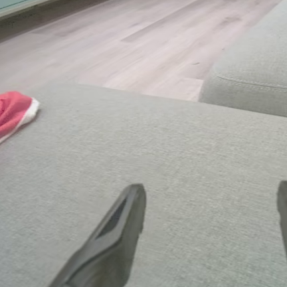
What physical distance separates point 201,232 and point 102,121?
226mm

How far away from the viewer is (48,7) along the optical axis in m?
2.87

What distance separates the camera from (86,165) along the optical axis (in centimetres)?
34.0

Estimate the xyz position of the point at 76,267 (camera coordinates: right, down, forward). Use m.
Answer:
(-0.015, 0.028, 0.076)

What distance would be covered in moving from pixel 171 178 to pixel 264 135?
118mm

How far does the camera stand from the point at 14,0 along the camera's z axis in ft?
7.37

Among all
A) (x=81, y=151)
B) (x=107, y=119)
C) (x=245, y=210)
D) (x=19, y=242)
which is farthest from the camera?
(x=107, y=119)

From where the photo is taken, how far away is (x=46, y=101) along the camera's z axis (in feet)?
1.68

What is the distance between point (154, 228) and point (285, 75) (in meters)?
0.38

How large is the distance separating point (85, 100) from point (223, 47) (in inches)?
49.97

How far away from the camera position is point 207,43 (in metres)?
1.69

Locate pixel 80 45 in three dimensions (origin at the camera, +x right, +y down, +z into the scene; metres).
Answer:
(-0.343, -0.544, 1.964)

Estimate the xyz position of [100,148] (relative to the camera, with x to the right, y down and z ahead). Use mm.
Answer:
(-45, 6, 363)

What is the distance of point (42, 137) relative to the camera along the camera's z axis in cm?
40.8

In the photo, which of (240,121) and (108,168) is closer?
(108,168)

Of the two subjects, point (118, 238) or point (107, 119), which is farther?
point (107, 119)

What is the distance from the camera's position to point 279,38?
0.59m

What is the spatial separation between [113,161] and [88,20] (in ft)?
7.34

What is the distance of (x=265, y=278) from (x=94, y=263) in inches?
6.04

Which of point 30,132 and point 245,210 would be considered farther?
point 30,132

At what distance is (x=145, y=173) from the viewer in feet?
1.01

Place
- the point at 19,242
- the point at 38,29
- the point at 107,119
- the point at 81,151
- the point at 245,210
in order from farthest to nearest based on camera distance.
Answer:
the point at 38,29 → the point at 107,119 → the point at 81,151 → the point at 19,242 → the point at 245,210

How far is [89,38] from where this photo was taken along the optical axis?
206.7 centimetres
